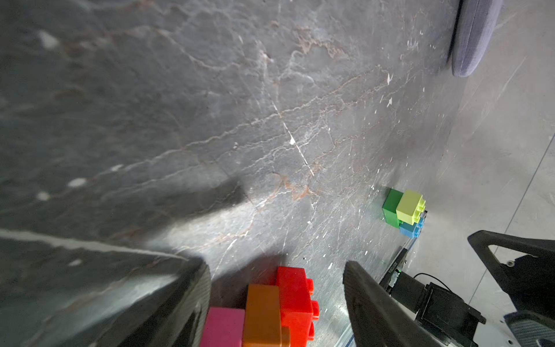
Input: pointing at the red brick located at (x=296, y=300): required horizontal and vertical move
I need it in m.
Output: right: 0.012 m and down: 0.031 m
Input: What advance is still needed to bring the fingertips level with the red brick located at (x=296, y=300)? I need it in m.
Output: 0.007 m
